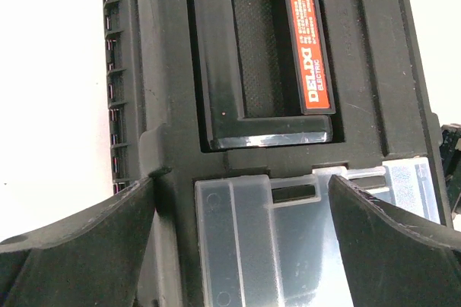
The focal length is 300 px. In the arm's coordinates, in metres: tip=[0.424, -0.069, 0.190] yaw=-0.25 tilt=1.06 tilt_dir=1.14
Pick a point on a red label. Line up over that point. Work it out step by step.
Red label: pixel (306, 31)
Going straight down, the gripper lands at: (242, 185)
Gap right in the image ≈ 0.034 m
Gap up in the image ≈ 0.084 m
Image right, in the arm's axes = (cos(yaw), sin(yaw)) = (cos(-0.25), sin(-0.25)) = (0.969, -0.247)
Image up, in the arm's axes = (-sin(yaw), cos(yaw)) = (0.247, 0.969)
Move = gap right × image right + gap up × image up = 0.034 × (0.969, -0.247) + 0.084 × (0.247, 0.969) = (0.054, 0.073) m
Target = tip + move = (0.424, -0.069) + (0.054, 0.073) = (0.478, 0.004) m
Distance to move = √(0.054² + 0.073²) = 0.091 m
Lined up already (within 0.02 m)? 0.091 ≥ 0.02, so no
